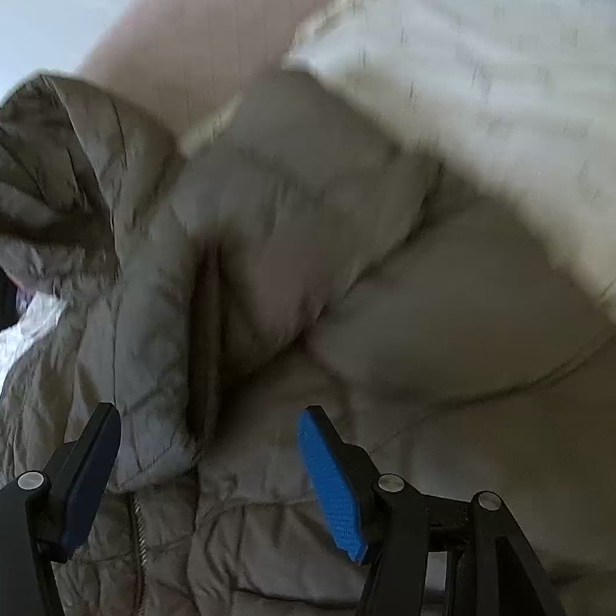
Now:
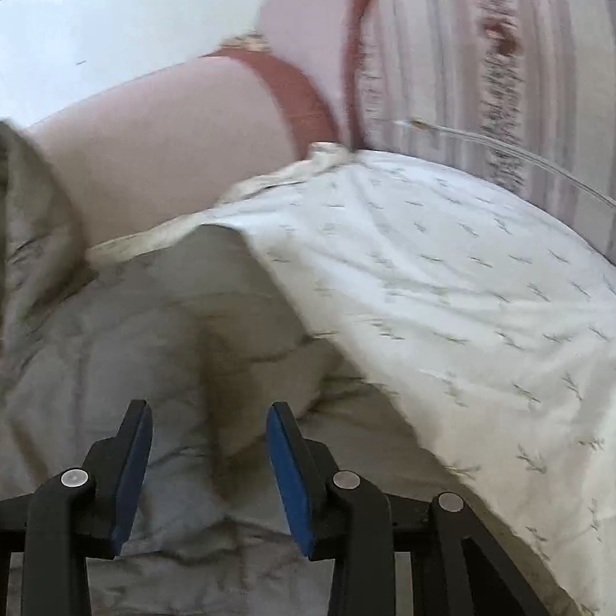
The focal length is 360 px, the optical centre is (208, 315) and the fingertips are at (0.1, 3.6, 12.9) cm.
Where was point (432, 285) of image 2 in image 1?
[531, 64]
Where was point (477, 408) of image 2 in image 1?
out of view
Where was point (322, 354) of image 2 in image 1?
[418, 169]
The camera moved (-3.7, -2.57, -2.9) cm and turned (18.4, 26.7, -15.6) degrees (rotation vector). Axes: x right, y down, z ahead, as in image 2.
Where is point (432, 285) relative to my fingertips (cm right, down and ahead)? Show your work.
In image 1: (531, 64)
Lens distortion: too large to triangulate
Estimated depth ≈ 26.2 cm
Right of the camera ≈ 18.9 cm
Down from the camera ≈ -2.6 cm
Offset = (right, down, depth) − fingertips = (18.9, -2.6, 26.2) − (0.1, 3.6, 12.9) = (18.8, -6.2, 13.3) cm
Between the fingers? no
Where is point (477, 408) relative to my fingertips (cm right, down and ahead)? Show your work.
In image 1: out of view, so can't triangulate
Estimated depth ≈ 17.7 cm
Right of the camera ≈ 17.1 cm
Down from the camera ≈ 5.9 cm
Offset = (right, down, depth) − fingertips = (17.1, 5.9, 17.7) − (0.1, 3.6, 12.9) = (17.0, 2.3, 4.8) cm
Between the fingers? no
